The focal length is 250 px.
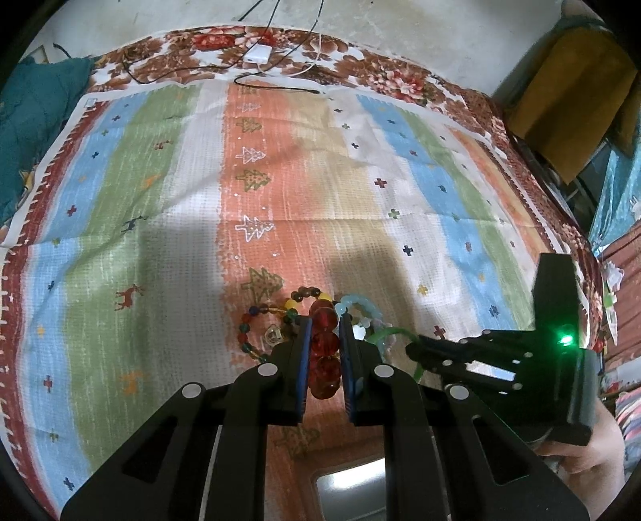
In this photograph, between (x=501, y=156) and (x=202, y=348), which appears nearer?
(x=202, y=348)

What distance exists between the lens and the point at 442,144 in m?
0.538

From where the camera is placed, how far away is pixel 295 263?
0.837 feet

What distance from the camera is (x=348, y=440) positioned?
7.27 inches

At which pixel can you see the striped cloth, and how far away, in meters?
(160, 180), 0.247 meters

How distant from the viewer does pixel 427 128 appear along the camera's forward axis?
0.555 metres

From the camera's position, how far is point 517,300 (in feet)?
1.142

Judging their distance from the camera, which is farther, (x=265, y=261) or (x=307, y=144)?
(x=307, y=144)

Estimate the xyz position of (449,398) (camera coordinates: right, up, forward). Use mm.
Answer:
(39, -42, 61)

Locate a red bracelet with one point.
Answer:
[323, 349]

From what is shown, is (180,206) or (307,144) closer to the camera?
(180,206)

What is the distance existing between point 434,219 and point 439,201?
0.053 meters

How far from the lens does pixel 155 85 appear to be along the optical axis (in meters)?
0.343

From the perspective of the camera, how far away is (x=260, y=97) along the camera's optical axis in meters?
0.384

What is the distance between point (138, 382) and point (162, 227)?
0.516 ft

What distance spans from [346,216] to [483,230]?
29.4 centimetres

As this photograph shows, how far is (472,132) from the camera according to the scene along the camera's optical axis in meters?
0.721

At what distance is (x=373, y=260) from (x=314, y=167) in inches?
6.21

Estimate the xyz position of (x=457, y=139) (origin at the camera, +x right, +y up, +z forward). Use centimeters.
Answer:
(41.1, 38.8, 61.0)
